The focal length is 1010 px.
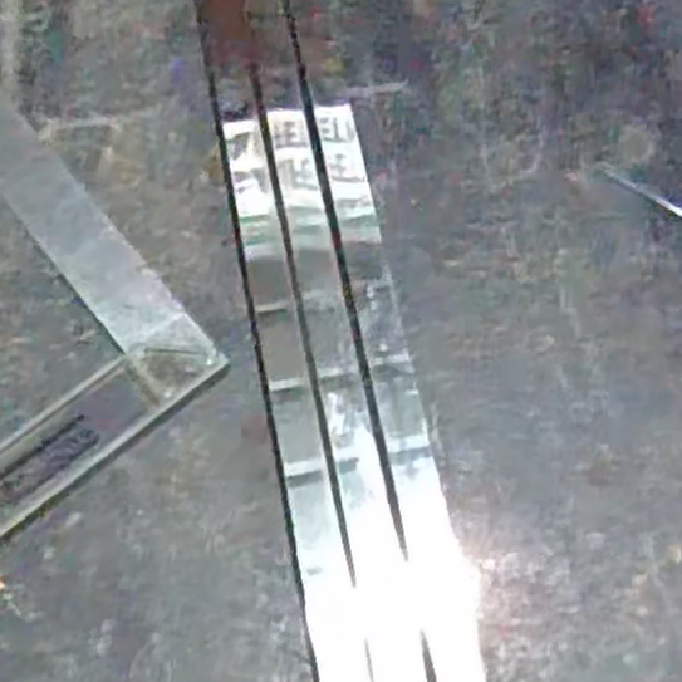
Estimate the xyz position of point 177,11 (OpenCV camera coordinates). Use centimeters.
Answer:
(-11.2, -22.7, 68.4)

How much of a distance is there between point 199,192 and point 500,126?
0.20 metres

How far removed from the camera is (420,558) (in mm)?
521

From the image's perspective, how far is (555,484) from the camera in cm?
56.3

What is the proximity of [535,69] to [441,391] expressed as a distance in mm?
234

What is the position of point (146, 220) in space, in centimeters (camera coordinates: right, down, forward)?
(-12.3, -7.6, 63.3)

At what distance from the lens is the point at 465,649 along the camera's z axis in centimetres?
50.6

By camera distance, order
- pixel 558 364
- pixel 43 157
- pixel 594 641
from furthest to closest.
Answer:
1. pixel 43 157
2. pixel 558 364
3. pixel 594 641

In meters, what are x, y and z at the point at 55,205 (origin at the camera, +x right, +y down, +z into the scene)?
(-0.182, -0.087, 0.638)

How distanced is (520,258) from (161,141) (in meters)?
0.24

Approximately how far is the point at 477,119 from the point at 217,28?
18.4 cm

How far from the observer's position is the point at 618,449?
0.57 metres

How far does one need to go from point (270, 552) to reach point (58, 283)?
0.691 feet

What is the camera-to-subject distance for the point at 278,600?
54.4 centimetres

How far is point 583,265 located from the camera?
2.006ft

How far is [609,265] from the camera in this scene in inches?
24.10

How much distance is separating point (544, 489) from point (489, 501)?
1.25 inches

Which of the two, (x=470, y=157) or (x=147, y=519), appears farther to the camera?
(x=470, y=157)

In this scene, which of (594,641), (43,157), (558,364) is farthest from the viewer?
(43,157)

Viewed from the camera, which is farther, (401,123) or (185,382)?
(401,123)

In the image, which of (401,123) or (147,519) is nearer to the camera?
(147,519)

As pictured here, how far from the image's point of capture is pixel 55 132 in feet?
2.15

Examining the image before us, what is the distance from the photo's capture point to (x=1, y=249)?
24.66 inches
